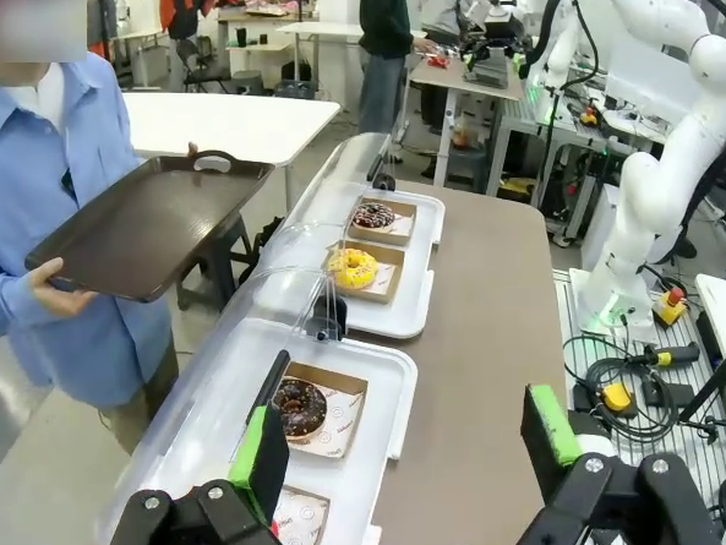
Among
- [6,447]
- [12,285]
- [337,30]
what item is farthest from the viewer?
[337,30]

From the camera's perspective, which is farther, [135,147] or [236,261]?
[236,261]

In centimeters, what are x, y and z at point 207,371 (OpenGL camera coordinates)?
(-23.4, -14.9, -62.8)

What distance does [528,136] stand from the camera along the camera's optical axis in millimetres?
2604

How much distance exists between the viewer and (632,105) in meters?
1.978

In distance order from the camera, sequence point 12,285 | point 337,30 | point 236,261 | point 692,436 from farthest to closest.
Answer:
point 337,30 > point 236,261 > point 692,436 > point 12,285

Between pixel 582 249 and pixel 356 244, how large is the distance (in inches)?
77.90

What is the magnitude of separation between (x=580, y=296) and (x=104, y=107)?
112.2cm

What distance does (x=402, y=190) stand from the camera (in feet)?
3.617

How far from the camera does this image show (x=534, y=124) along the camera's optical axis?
7.047 ft

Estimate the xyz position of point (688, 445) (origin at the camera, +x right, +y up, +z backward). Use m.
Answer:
(0.681, -0.361, -0.699)

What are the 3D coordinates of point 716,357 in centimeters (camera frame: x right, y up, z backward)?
(107.9, -25.7, -102.8)

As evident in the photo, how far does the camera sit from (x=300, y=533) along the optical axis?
46.5 cm

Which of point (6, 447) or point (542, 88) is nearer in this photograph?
point (6, 447)

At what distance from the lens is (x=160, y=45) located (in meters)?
4.665

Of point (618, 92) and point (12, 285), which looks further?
point (618, 92)

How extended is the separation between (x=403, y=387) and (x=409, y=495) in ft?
0.527

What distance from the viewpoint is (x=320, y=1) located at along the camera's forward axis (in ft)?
11.573

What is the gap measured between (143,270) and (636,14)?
3.345 feet

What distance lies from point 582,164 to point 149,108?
7.501 ft

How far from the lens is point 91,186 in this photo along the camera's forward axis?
25.24 inches

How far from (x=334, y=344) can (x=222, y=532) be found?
0.605 meters

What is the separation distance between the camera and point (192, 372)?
1.980 ft
